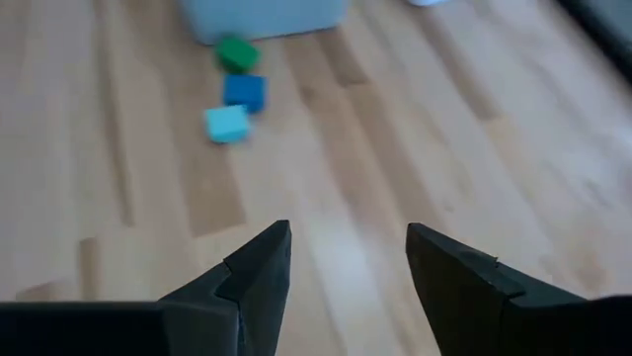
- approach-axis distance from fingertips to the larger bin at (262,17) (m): 0.277
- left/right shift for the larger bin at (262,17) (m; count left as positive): 0.072
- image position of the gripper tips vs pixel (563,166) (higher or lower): lower
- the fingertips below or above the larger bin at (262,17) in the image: below
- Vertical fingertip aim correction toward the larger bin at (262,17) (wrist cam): up
